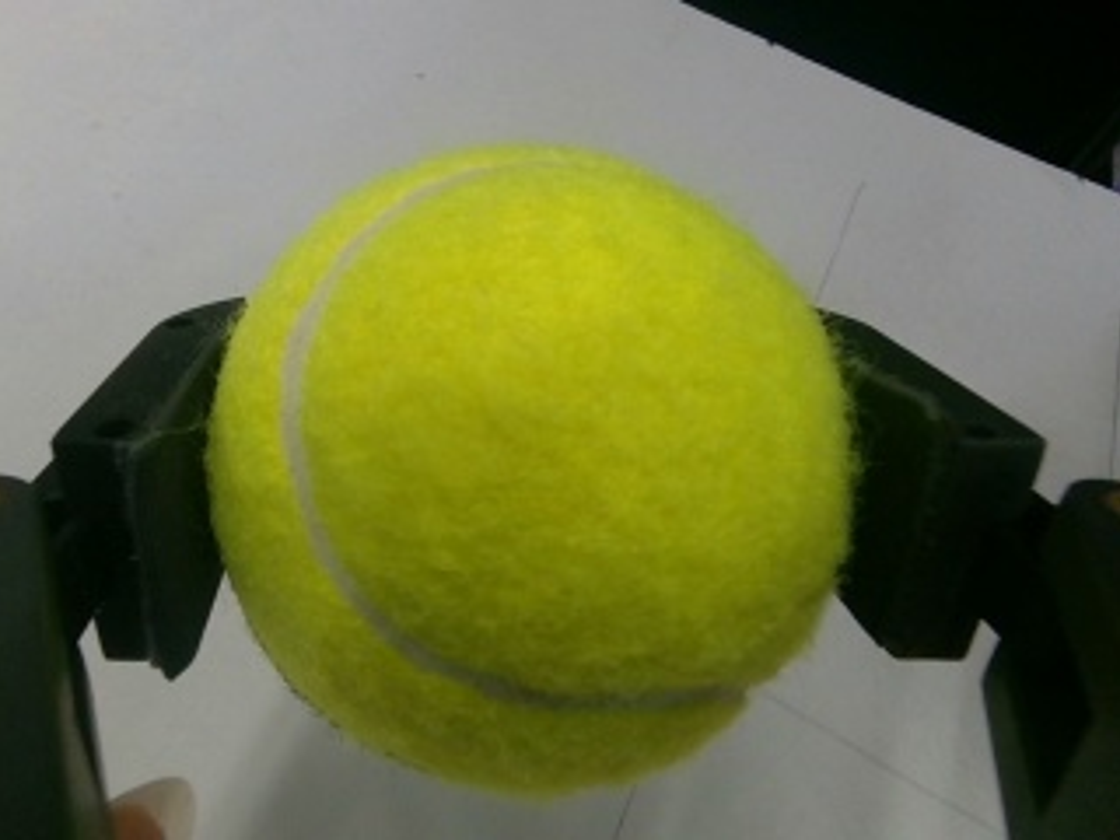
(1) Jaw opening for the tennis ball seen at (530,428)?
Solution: 5.0 centimetres
